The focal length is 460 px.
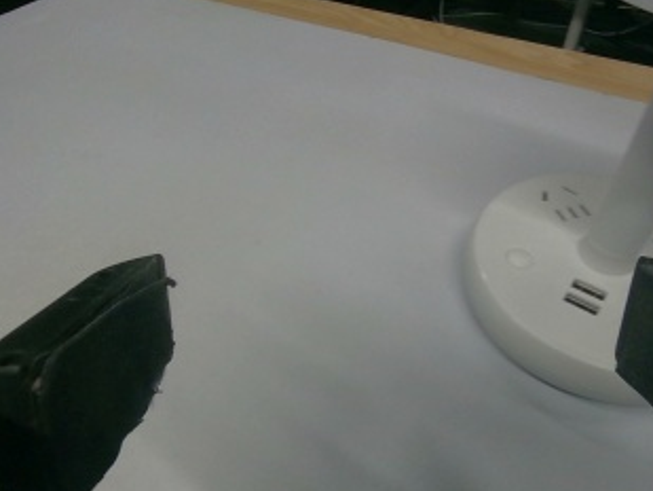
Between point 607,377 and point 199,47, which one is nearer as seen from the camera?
point 607,377

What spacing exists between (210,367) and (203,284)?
0.159 feet

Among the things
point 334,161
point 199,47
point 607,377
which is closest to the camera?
point 607,377

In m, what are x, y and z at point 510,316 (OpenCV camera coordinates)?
(0.075, 0.029, 0.183)

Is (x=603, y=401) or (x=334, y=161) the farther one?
(x=334, y=161)

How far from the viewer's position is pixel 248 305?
233 millimetres

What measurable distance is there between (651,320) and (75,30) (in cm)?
55.1

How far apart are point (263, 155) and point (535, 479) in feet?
0.786

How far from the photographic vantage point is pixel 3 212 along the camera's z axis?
0.295m

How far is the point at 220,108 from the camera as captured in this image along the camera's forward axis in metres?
0.354

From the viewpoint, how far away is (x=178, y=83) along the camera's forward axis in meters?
0.385

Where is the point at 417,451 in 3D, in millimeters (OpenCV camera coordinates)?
(36, 82, 180)

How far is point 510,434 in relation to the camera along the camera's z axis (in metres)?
0.180

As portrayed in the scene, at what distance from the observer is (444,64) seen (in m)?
0.374

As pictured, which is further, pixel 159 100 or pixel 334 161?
pixel 159 100

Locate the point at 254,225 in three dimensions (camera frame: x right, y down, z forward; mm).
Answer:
(-41, -12, 270)

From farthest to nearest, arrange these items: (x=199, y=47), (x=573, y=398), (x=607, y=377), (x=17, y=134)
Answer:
1. (x=199, y=47)
2. (x=17, y=134)
3. (x=573, y=398)
4. (x=607, y=377)

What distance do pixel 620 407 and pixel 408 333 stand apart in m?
0.092

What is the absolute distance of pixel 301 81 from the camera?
1.221 feet

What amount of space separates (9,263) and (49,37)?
0.309 metres

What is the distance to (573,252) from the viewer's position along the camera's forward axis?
20.0cm

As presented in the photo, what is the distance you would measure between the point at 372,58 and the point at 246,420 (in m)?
0.312

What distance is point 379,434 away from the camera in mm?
185
